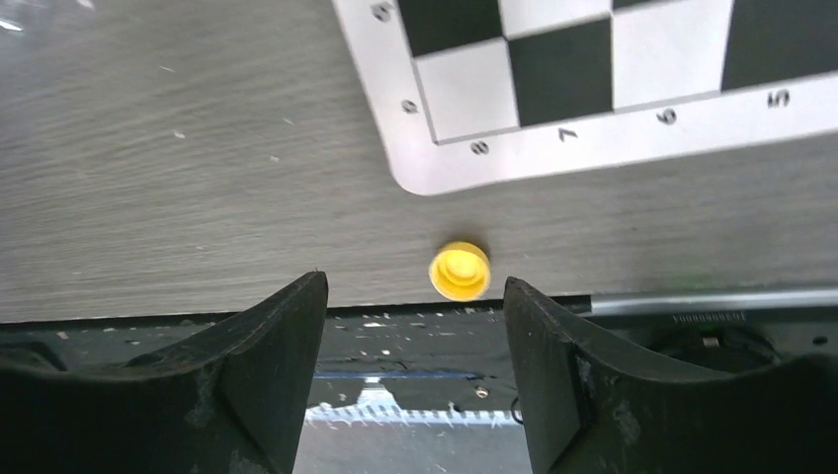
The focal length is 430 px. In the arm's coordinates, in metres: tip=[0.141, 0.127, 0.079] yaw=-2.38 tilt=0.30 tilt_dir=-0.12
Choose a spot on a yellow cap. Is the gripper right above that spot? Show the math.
Yellow cap: pixel (458, 271)
Spot straight below the gripper: (443, 188)
Error right in the image: about 0.010 m
Error up in the image: about -0.049 m
Image right, in the arm's axes = (cos(yaw), sin(yaw)) = (cos(-2.38), sin(-2.38)) = (-0.724, -0.690)
Image up, in the arm's axes = (-sin(yaw), cos(yaw)) = (0.690, -0.724)
Move = error right * image right + error up * image up = 0.010 * (-0.724, -0.690) + (-0.049) * (0.690, -0.724) = (-0.041, 0.029) m
New position = tip + move = (0.141, 0.127) + (-0.041, 0.029) = (0.100, 0.156) m
Distance to move = sqrt((-0.041)^2 + 0.029^2) = 0.050 m
Lined up (within 0.02 m)? 0.050 >= 0.02, so no
